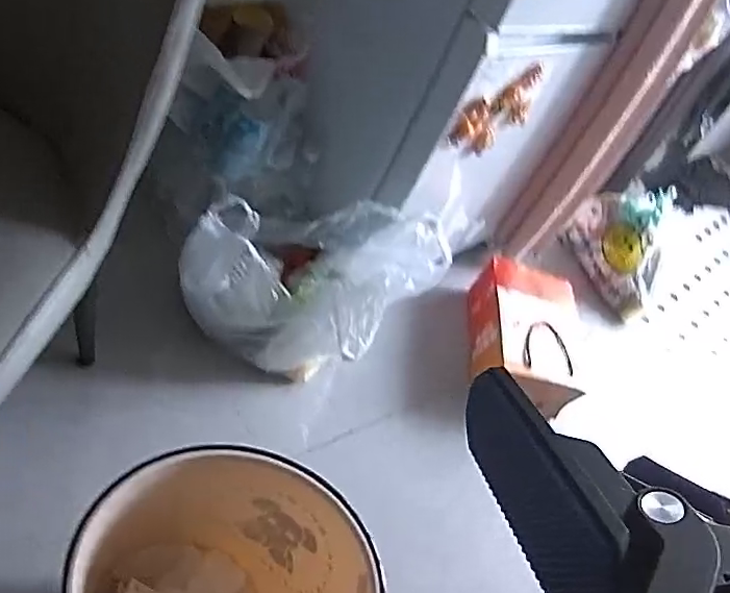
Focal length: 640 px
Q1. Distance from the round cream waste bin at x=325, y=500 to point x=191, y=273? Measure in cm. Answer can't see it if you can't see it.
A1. 48.4 cm.

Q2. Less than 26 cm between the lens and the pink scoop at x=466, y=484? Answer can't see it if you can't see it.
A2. can't see it

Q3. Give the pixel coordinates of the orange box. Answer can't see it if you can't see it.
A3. x=519, y=323

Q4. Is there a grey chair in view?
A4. Yes.

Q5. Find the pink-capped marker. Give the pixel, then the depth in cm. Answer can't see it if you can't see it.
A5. can't see it

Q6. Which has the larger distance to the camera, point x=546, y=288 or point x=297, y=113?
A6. Point x=546, y=288.

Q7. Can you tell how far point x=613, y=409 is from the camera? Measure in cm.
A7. 133.4 cm.

